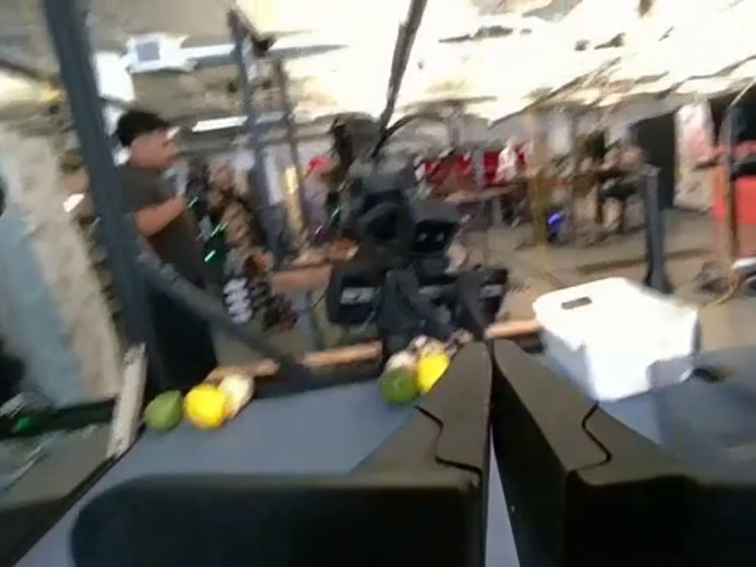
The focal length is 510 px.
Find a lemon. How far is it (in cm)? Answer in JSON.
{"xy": [205, 402], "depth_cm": 66.6}
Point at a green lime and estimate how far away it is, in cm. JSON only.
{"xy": [164, 410], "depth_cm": 67.5}
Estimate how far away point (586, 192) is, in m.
5.307
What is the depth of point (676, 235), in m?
5.021
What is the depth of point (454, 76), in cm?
510.1
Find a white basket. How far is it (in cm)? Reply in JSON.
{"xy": [597, 355], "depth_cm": 58.4}
